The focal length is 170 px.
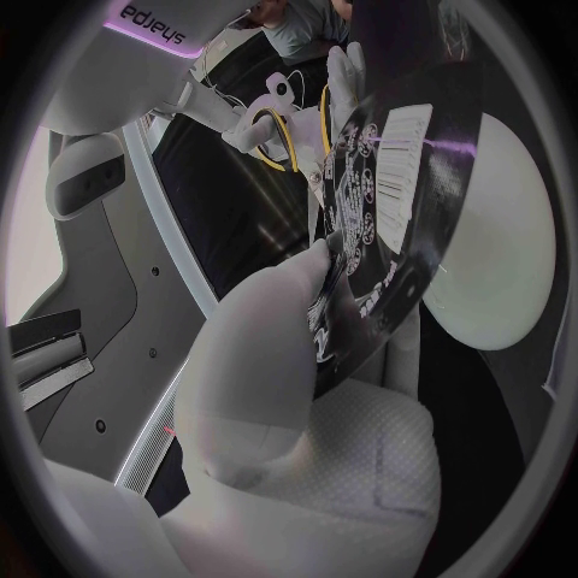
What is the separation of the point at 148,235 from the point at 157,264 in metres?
0.253

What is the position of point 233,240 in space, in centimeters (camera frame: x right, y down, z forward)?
(-56.2, -37.4, 153.1)

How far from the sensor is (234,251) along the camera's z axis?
1.572 m

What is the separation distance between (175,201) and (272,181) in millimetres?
1160

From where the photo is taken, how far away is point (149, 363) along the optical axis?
3.347 feet

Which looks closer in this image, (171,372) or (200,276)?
(171,372)

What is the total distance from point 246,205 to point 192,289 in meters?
0.894

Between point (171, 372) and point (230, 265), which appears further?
point (230, 265)

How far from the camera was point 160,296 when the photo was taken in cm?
124.1

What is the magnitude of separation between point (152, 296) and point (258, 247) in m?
1.065

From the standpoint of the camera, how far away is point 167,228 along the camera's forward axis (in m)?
1.394

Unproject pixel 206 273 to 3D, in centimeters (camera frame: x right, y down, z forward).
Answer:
(-96.4, -12.7, 174.4)

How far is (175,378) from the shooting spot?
1.185 m

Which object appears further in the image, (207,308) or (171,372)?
(207,308)

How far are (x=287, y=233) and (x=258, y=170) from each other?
511 millimetres

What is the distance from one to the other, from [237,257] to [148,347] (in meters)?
1.082

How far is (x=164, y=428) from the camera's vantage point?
0.932 metres

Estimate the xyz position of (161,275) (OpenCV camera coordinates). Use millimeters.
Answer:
(-1225, -95, 1286)

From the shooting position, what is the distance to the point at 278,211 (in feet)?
4.454

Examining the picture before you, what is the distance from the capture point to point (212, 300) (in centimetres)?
172.4

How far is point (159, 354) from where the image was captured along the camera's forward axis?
3.670ft
